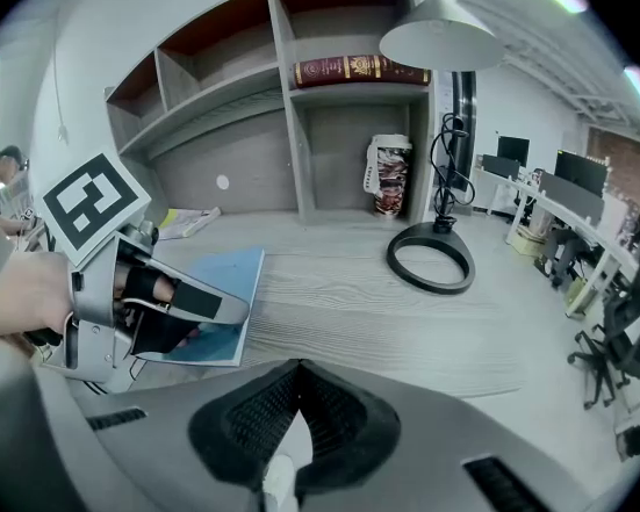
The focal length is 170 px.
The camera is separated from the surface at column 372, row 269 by 255 millimetres.
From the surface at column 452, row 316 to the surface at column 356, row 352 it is 127 millimetres.
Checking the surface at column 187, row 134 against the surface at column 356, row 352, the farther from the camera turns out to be the surface at column 187, row 134.
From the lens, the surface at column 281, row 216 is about 478 millimetres away.
